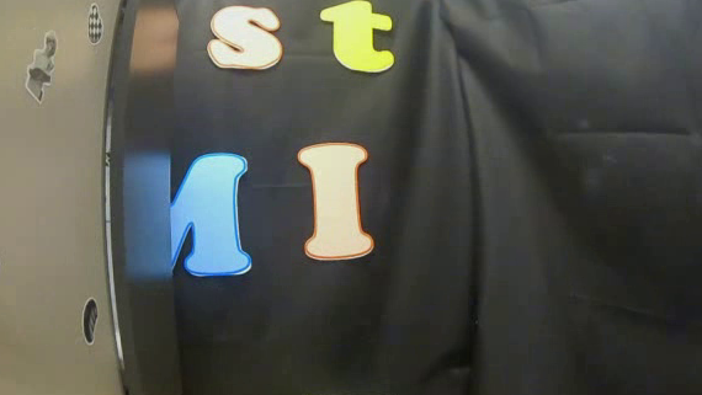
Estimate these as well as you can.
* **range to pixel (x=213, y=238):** 784 mm.
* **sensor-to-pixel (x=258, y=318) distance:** 788 mm.
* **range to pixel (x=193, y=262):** 765 mm.
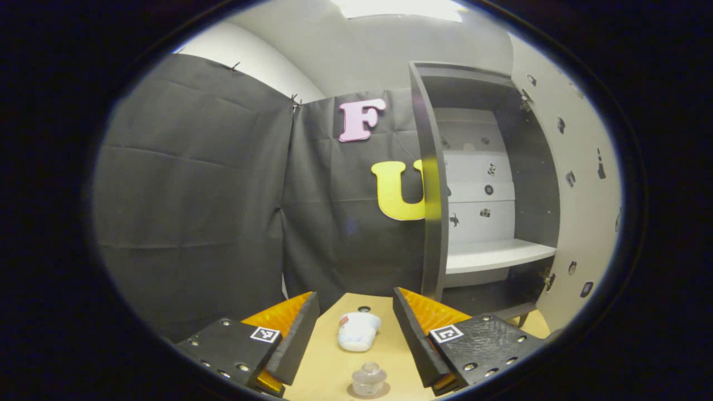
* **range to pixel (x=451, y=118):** 622 mm.
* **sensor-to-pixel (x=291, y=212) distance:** 955 mm.
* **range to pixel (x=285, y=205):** 1000 mm.
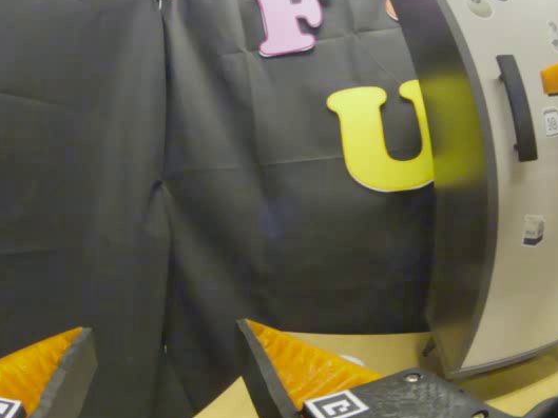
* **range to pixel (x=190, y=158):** 1005 mm.
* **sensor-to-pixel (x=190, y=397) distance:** 1074 mm.
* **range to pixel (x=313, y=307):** 953 mm.
